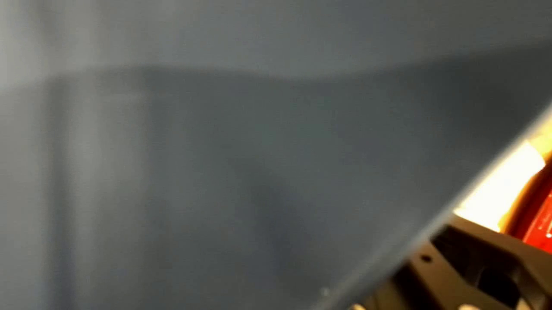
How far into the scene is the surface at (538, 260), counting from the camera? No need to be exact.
The depth is 10cm.
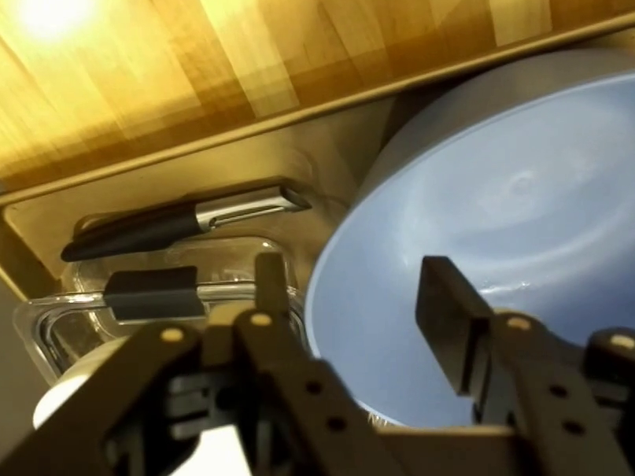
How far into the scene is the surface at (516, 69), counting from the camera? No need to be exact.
The depth is 27cm.
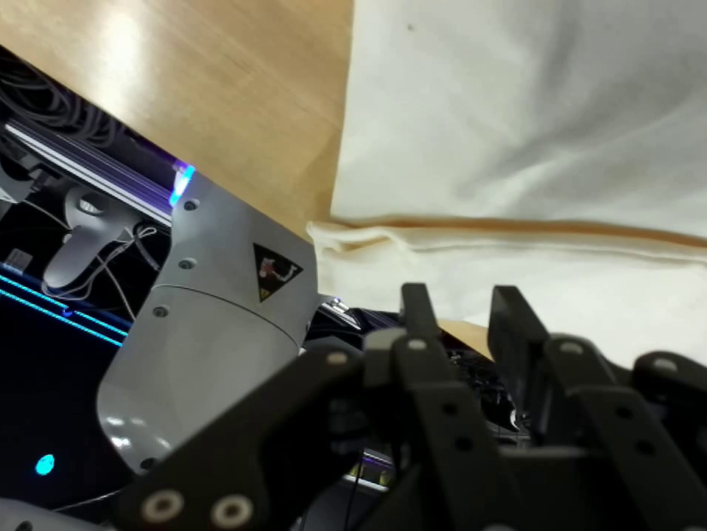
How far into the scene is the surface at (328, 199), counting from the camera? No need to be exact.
The depth is 26cm.
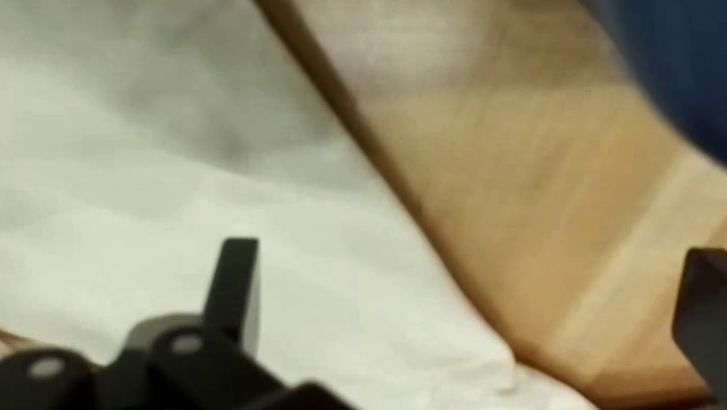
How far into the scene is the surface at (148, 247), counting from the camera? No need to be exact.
The depth is 20cm.
